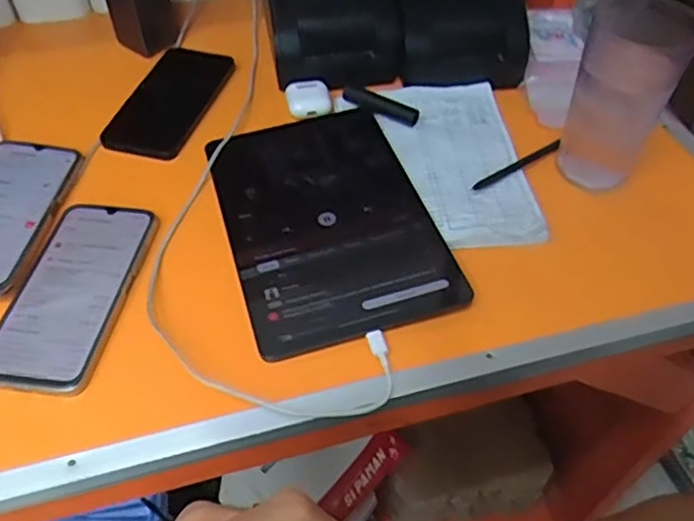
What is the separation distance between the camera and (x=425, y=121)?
598mm

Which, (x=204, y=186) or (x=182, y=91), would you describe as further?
(x=182, y=91)

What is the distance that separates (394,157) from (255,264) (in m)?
0.176

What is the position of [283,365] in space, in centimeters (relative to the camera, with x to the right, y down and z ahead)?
(-4.6, 7.6, 45.4)

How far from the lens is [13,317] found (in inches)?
18.43

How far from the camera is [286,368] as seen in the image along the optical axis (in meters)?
0.453

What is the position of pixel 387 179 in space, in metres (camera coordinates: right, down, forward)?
(0.036, -0.072, 0.566)

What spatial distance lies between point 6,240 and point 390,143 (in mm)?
340

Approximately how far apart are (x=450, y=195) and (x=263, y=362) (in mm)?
223

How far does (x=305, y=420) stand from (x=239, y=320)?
0.308ft

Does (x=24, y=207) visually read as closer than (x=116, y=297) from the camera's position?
No

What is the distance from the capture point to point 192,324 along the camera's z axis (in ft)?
1.529

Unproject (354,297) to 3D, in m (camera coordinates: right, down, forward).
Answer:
(0.006, 0.028, 0.476)

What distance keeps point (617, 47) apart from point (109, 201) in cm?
44.0

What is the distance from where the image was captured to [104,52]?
2.340 feet

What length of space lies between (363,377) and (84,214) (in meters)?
0.278

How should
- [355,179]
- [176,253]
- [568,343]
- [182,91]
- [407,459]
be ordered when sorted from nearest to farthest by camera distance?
[568,343] → [176,253] → [355,179] → [182,91] → [407,459]

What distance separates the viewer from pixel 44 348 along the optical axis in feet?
1.475

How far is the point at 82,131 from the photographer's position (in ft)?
2.004

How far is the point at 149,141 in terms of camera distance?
612 millimetres

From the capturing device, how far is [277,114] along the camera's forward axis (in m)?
0.620

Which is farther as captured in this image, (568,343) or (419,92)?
(419,92)

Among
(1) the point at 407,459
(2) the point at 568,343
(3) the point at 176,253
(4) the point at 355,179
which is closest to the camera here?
(2) the point at 568,343
